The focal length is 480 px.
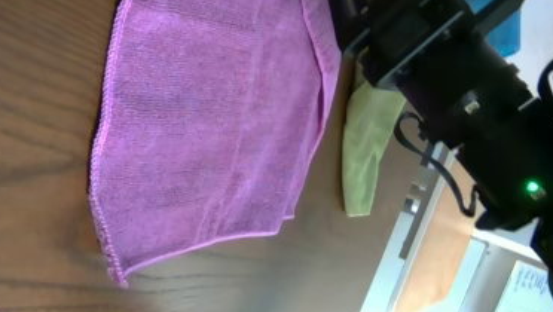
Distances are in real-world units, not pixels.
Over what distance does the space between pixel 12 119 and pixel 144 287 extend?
6.84 inches

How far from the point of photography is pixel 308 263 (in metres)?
0.618

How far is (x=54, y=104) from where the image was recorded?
0.226 metres

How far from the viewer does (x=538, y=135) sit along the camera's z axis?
0.273 metres

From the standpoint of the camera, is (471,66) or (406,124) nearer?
(471,66)

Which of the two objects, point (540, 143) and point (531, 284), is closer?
point (540, 143)

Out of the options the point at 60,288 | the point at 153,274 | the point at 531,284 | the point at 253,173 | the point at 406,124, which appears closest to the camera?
the point at 60,288

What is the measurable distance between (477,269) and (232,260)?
11.674 ft

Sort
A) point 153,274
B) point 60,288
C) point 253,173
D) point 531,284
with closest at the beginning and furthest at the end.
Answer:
point 60,288
point 153,274
point 253,173
point 531,284

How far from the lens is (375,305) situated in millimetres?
1127

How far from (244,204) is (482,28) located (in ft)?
0.736

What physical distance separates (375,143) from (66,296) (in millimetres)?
422

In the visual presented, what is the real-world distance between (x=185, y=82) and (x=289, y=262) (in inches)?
12.47

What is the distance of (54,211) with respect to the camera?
0.808 feet

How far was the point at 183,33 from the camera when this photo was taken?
0.287 meters

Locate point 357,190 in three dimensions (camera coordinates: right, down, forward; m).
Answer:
(0.099, 0.044, 0.614)

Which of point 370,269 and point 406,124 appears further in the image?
point 370,269

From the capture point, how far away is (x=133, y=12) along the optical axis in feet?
0.818

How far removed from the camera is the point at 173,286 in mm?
370

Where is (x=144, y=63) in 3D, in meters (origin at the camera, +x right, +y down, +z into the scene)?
(-0.075, -0.052, 0.268)

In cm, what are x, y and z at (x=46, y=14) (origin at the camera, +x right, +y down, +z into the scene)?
(-10.2, -6.3, 20.8)

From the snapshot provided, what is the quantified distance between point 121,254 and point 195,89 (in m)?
0.117

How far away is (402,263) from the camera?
1238 mm
